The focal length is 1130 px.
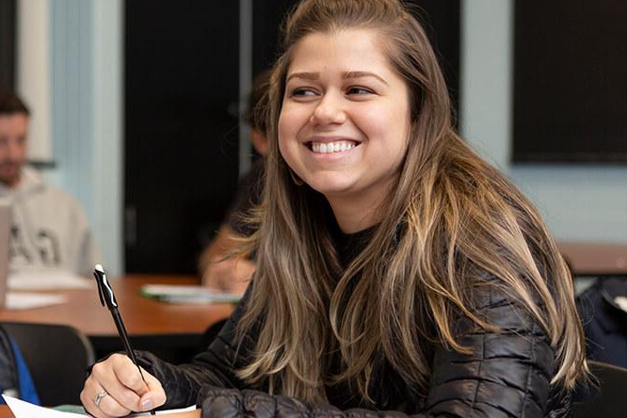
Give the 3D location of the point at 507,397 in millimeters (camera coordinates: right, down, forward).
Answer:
(233, 226, 1352)

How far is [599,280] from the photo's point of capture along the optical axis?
2.49 m

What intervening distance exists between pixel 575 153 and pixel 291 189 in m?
4.41

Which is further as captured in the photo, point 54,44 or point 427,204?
point 54,44

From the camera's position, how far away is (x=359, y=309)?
5.50 ft

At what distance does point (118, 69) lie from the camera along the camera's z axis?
6.21 m

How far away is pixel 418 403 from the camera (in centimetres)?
157

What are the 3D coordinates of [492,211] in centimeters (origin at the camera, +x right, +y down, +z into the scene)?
(24, 0, 155)

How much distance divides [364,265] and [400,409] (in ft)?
0.71

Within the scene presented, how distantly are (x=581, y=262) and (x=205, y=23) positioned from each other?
3319 millimetres

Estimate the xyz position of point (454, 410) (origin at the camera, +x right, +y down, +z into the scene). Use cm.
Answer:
(17, 24, 134)

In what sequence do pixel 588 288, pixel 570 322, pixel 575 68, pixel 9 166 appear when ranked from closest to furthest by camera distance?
pixel 570 322, pixel 588 288, pixel 9 166, pixel 575 68

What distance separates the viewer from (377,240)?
1657 millimetres

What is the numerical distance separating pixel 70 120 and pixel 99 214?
1.76ft

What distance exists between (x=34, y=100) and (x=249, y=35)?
1.47 meters

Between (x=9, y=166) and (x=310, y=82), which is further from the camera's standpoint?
(x=9, y=166)

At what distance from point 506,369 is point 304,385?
1.52 ft

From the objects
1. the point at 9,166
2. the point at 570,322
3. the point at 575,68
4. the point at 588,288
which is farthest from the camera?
the point at 575,68

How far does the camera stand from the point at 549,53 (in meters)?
6.11

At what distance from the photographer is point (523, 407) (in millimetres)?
1364

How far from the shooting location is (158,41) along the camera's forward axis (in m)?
6.42

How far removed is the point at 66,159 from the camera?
6.23m

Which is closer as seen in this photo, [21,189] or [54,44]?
[21,189]
